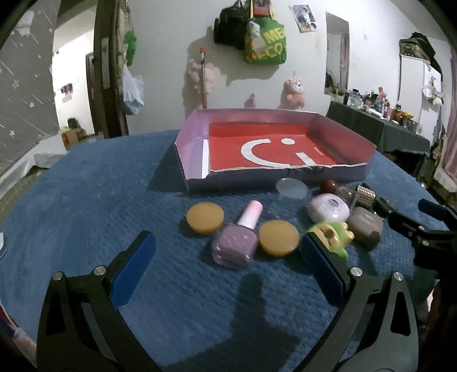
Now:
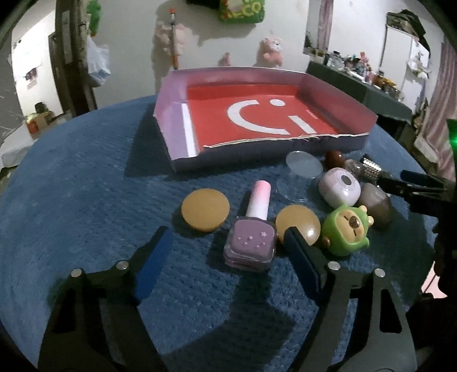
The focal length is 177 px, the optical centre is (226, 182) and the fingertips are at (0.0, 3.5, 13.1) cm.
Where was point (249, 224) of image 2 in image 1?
[235, 229]
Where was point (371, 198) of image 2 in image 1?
[358, 218]
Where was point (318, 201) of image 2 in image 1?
[305, 221]
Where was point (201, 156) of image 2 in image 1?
[209, 178]
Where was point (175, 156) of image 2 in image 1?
[188, 178]
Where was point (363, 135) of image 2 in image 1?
[360, 165]
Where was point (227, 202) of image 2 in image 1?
[222, 213]
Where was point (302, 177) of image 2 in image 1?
[291, 199]
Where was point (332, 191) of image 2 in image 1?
[318, 211]
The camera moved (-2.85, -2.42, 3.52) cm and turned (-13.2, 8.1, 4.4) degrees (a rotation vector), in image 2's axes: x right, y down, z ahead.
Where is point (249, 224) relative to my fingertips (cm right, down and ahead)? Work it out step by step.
Same point in image 1: (235, 229)
Lens distortion: small
With the camera's turn undone = (235, 229) rotated by (13.2, -8.1, -4.4) degrees = (212, 187)
Disparity in x = 212 - 249 = -37 px
Pixels from centre = 212 - 226 = -14 px
Depth = (focal length · move right - pixels from centre · move ahead) / disparity = (177 · (-2.85) - (-14) · 3.52) / (-37) = (-504.45 - (-49.28)) / (-37) = -455.17 / (-37) = 12.3 cm
Right of the camera = (x - centre x) · depth / focal length = (249 - 226) · 12.3 / 177 = 1.6 cm
Down from the camera = (y - centre y) · depth / focal length = (224 - 182) · 12.3 / 177 = 2.9 cm
Offset = (right, down, depth) - fingertips = (1.6, 2.9, 12.3) - (0.0, 3.5, 13.1) = (1.6, -0.6, -0.8) cm
Between the fingers? yes
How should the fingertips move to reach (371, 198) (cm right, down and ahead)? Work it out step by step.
Same point in image 1: (358, 218)
Lens distortion: too large to triangulate
Depth by eye ≈ 14.1 cm
Right of the camera ≈ 15.4 cm
Down from the camera ≈ 1.7 cm
Offset = (right, down, depth) - fingertips = (15.4, 1.7, 14.1) - (0.0, 3.5, 13.1) = (15.4, -1.8, 1.0) cm
Between the fingers? no
